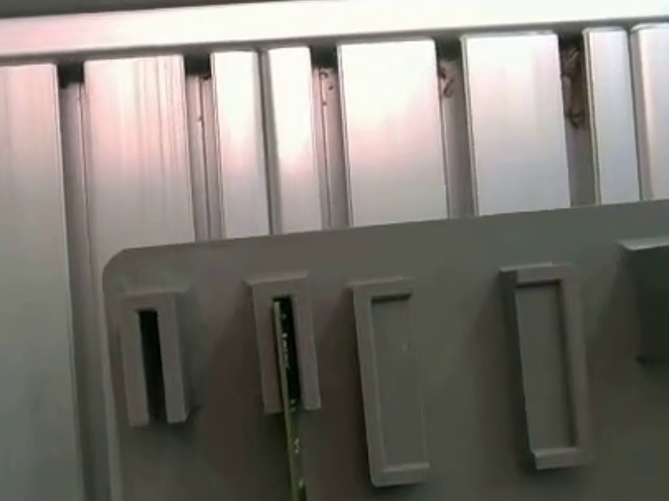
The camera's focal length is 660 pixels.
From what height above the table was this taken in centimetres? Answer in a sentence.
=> It's 20.4 centimeters up.
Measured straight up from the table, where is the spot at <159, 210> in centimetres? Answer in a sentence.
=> Its height is 0.0 centimeters.
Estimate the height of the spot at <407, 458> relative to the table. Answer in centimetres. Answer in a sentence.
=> Its height is 1.7 centimeters.
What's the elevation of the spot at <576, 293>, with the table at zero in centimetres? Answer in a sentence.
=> Its height is 1.8 centimeters.
